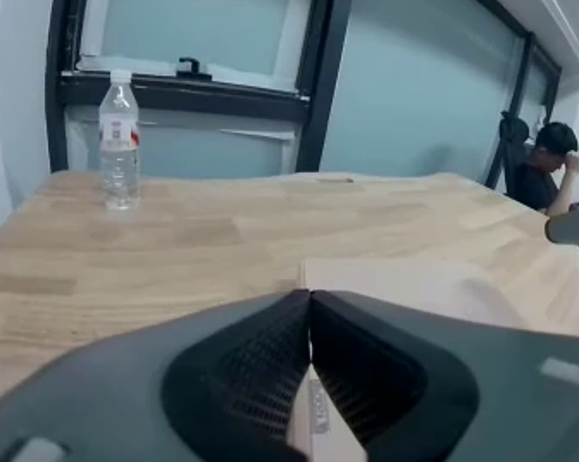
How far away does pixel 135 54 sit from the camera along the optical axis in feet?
2.193

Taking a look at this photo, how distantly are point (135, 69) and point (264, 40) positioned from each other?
469 millimetres

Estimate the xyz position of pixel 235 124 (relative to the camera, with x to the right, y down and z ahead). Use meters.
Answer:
(-0.209, -0.388, 0.908)

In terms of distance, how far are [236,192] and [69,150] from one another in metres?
0.711

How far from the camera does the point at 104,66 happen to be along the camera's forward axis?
0.645m

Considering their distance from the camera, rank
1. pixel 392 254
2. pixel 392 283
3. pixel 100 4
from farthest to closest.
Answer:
pixel 100 4 → pixel 392 254 → pixel 392 283

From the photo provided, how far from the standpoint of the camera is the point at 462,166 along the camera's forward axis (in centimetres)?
157.0

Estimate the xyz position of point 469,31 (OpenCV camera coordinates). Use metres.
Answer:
(1.052, -1.099, 1.008)

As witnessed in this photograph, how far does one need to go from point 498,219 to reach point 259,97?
87.0 cm

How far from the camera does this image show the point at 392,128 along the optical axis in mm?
1174

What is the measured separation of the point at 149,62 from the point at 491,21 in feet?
6.418

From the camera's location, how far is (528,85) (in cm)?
143.5

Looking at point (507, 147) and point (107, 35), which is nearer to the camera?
point (107, 35)

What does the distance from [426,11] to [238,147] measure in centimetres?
113.9

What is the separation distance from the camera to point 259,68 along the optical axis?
0.828 metres

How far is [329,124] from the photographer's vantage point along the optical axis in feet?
3.457

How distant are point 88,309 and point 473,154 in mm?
2097

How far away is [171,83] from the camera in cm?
71.5

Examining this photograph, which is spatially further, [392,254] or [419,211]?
[419,211]

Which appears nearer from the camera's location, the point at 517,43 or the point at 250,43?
the point at 250,43

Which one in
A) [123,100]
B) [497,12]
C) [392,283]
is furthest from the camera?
[497,12]

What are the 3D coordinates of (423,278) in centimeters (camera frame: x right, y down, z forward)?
(14.7, 5.8, 27.6)

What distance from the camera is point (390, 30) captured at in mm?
882
